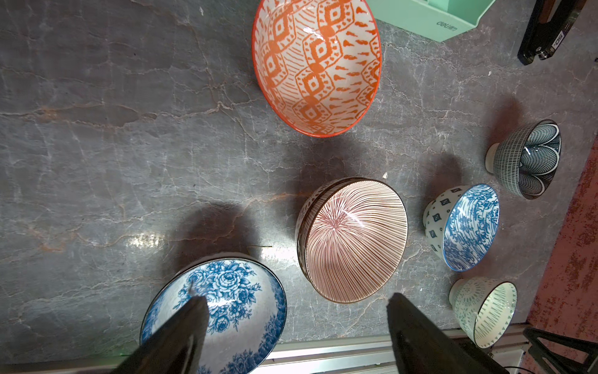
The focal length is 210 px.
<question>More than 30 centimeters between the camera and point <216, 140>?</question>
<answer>Nope</answer>
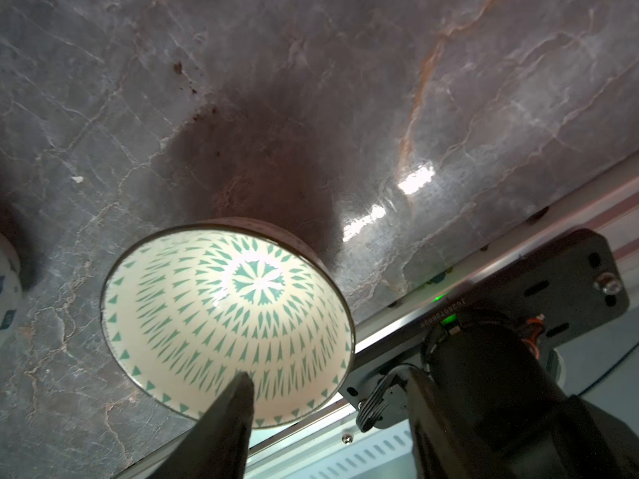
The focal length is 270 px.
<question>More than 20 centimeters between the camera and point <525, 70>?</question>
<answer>Nope</answer>
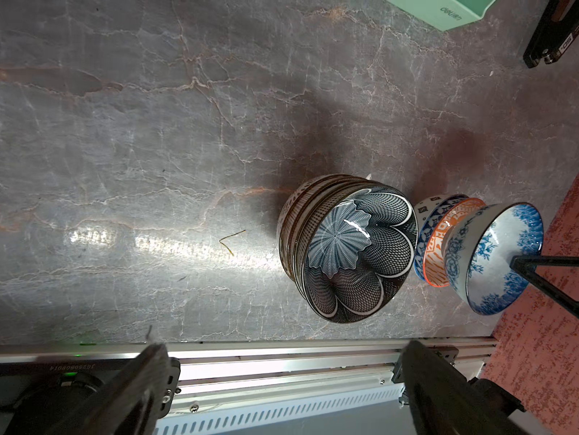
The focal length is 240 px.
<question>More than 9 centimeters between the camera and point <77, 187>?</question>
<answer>Yep</answer>
